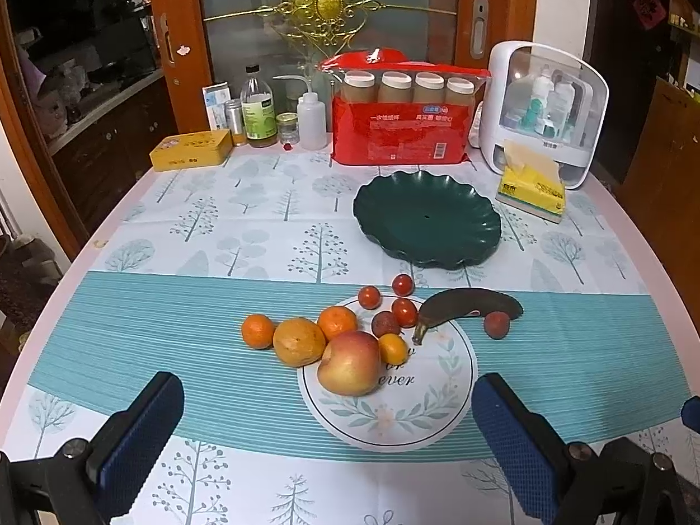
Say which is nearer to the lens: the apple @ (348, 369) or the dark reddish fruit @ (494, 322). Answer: Looks like the apple.
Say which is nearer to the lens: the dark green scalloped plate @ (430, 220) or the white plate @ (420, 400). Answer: Looks like the white plate.
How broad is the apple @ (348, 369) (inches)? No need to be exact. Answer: It's about 2 inches across.
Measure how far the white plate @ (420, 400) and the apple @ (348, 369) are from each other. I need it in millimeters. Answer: Close to 95 millimeters.
